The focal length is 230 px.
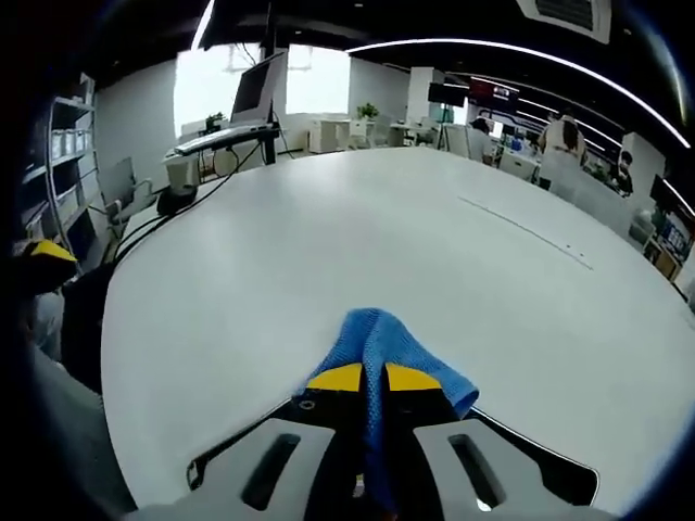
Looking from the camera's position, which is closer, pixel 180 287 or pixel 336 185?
pixel 180 287

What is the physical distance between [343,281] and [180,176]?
7.548 feet

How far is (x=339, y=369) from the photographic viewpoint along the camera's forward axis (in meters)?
0.101

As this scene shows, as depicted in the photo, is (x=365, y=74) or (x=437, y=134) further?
(x=365, y=74)

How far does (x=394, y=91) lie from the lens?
4944 mm

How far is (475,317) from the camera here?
0.169 metres

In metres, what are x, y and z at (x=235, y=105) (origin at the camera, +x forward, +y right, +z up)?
(0.624, -0.485, 0.604)

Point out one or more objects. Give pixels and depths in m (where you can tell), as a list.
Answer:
- mirror (543, 478)
- cloth (382, 347): 0.118 m

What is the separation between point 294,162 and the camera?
577 millimetres

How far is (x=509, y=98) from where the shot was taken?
174.9 centimetres

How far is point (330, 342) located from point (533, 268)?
25.7 centimetres

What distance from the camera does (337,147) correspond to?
409.8 cm

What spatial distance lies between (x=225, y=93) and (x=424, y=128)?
366.1cm

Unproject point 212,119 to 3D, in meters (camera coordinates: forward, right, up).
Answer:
(1.689, -1.588, 1.521)

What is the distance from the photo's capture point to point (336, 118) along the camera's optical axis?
4.487 meters

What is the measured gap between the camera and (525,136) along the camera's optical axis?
3.871 m

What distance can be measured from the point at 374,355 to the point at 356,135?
3822mm

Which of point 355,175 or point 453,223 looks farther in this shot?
point 355,175
